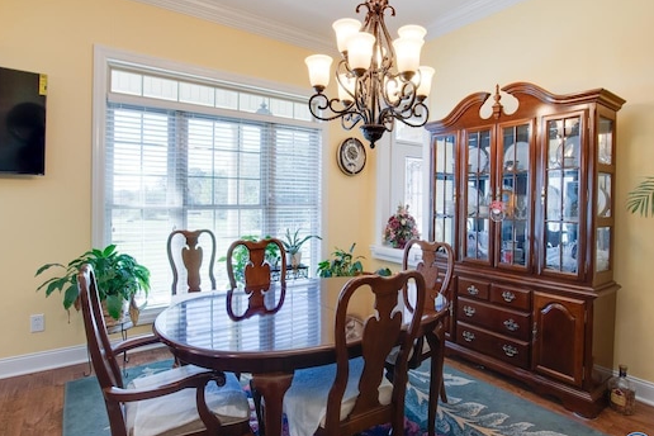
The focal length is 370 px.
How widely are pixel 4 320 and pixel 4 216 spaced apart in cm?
77

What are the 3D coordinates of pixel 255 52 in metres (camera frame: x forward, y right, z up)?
(3.76, -0.72, 1.68)

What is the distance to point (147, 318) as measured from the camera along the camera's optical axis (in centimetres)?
335

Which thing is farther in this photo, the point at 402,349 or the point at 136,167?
the point at 136,167

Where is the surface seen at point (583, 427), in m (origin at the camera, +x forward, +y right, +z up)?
(2.21, 1.53, -1.24)

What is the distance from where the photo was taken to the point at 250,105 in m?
3.85

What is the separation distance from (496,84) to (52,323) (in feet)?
13.8

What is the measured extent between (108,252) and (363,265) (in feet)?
9.08

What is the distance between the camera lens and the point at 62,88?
2930 millimetres

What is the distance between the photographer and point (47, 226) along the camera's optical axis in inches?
116

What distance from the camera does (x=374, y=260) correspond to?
180 inches

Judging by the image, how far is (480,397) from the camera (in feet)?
8.40

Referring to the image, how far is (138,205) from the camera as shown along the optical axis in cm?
334

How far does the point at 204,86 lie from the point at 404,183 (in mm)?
2548

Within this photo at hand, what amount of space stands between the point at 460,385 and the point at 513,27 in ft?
9.85

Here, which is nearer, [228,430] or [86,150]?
[228,430]

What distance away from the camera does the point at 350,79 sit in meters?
2.21

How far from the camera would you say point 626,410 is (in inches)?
92.6

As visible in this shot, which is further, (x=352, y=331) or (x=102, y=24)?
(x=102, y=24)

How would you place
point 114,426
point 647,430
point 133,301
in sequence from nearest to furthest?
point 114,426, point 647,430, point 133,301

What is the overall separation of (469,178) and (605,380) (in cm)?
169

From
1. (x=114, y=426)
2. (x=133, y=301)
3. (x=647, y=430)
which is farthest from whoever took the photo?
(x=133, y=301)

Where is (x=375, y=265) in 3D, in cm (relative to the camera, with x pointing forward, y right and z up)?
(456, 60, -58)
